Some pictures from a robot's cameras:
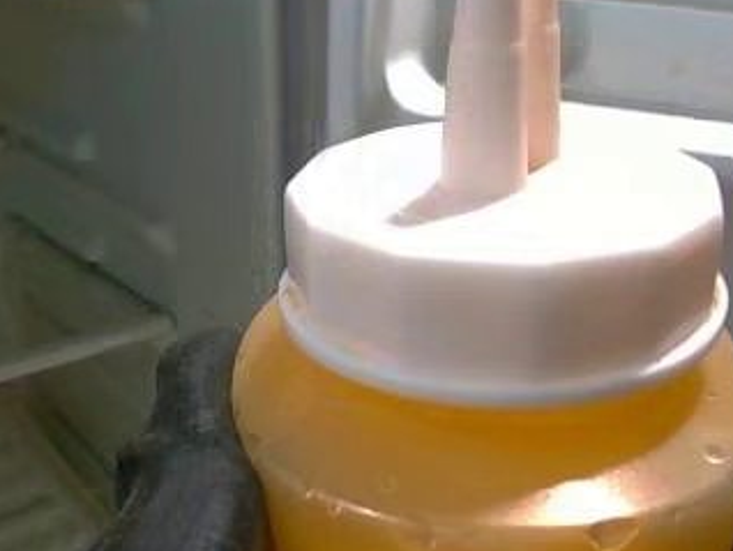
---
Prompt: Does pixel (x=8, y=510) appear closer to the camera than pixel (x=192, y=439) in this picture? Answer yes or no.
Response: No.

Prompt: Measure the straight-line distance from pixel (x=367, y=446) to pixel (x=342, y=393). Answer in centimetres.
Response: Straight line: 0.5 cm.

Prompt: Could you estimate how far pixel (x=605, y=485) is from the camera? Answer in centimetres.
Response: Pixel (x=605, y=485) sits about 6.1 cm away.

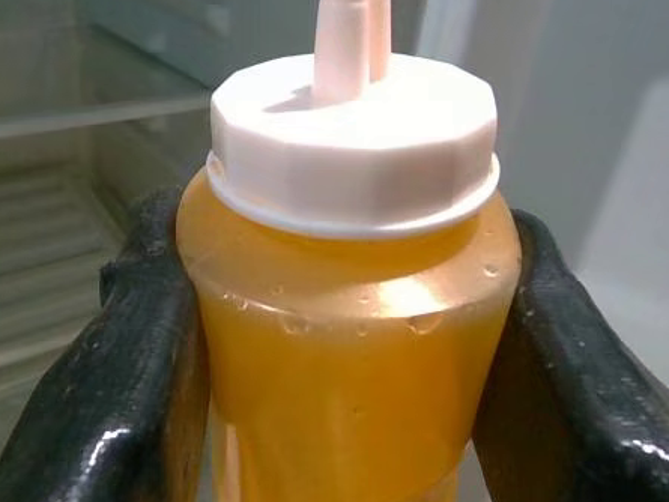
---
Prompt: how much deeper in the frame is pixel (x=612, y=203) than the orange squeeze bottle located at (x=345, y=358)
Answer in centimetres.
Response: I'd say 20.9 cm.

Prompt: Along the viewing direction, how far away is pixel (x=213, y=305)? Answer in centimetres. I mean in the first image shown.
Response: It's about 46.9 cm away.

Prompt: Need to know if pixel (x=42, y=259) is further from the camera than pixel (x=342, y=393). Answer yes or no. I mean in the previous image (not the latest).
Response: Yes.

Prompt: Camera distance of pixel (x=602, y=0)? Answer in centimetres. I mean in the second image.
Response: Looks like 23.2 cm.

